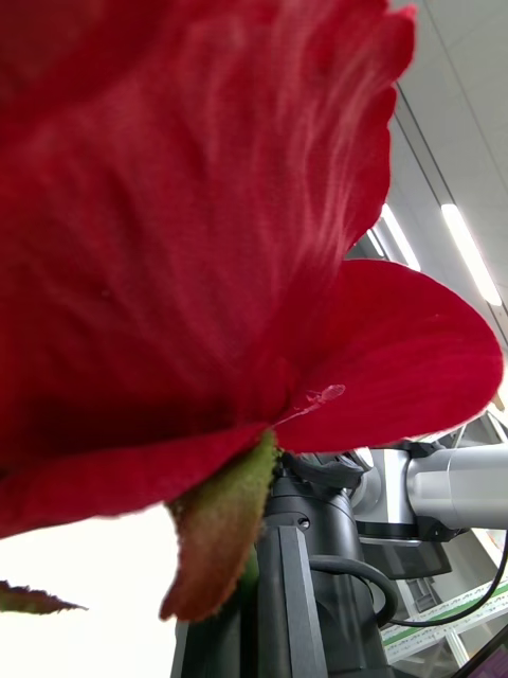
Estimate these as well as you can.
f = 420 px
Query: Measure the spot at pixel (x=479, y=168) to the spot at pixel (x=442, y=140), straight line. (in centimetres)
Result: approx. 44.9 cm
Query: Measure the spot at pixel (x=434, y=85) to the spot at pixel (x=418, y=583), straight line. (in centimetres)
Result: approx. 379.7 cm
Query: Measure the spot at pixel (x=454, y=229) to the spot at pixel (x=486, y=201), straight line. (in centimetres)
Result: approx. 64.9 cm
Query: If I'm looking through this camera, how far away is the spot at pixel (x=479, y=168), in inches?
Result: approx. 136.8 in
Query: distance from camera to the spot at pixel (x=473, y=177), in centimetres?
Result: approx. 361.0 cm
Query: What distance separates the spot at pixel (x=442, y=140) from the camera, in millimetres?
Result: approx. 3673 mm
